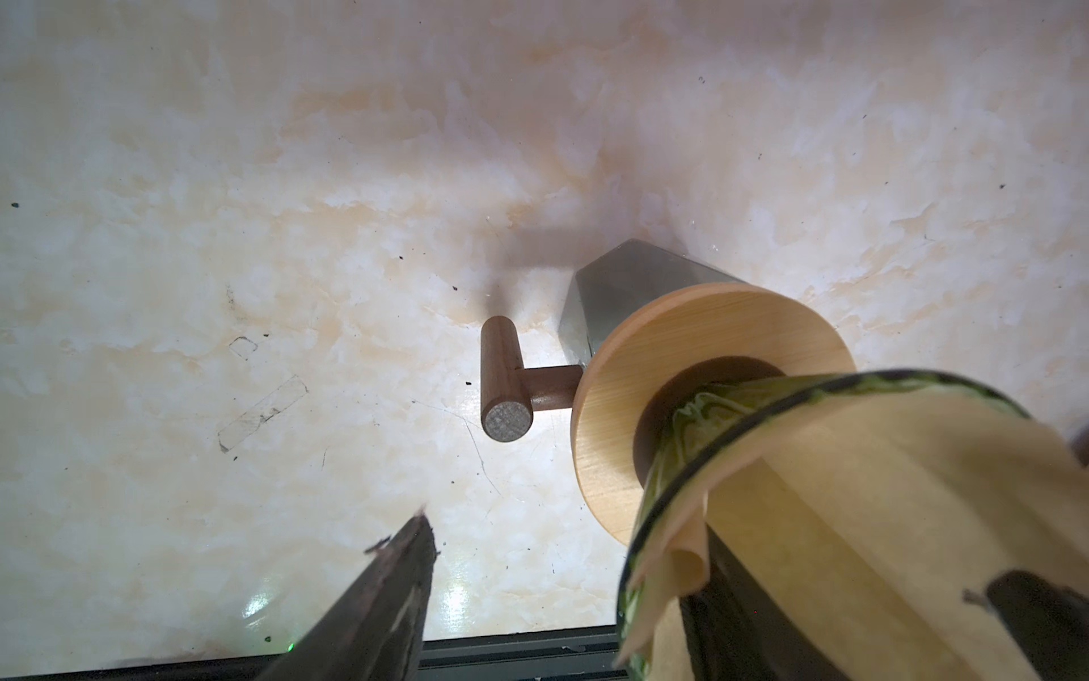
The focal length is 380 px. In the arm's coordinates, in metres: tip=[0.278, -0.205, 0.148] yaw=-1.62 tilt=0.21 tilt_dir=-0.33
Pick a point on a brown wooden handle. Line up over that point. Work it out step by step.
Brown wooden handle: at (500, 378)
Where the gripper would land: (532, 349)
Error right in the picture: about -0.014 m
Error up in the picture: about 0.017 m (as if seen from straight overhead; perspective puts the point's pixel below the landing spot)
Picture right, in the arm's axes = (cos(yaw), sin(yaw)) = (cos(-1.62), sin(-1.62)) = (-0.049, -0.999)
Picture up, in the arm's axes = (-sin(yaw), cos(yaw)) = (0.999, -0.049)
Move = error right * picture right + error up * picture up = -0.014 * (-0.049, -0.999) + 0.017 * (0.999, -0.049) = (0.018, 0.013) m
New position = tip + move = (0.278, -0.205) + (0.018, 0.013) = (0.296, -0.192) m
Distance to move = sqrt(0.018^2 + 0.013^2) = 0.022 m
Lined up already (within 0.02 m)? 0.022 >= 0.02, so no
